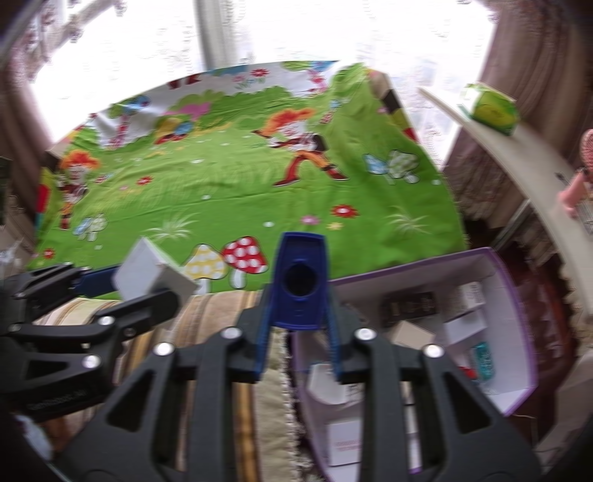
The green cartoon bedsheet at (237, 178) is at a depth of 370 millimeters.
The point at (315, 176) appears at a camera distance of 370 millimeters.
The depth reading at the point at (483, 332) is 259 millimeters.
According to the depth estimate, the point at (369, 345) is 72 millimeters from the camera.
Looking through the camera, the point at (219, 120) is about 506 millimeters away.
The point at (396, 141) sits 341 millimeters from the camera.
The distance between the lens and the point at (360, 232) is 288 millimeters.
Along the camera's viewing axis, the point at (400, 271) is 255 millimeters out.
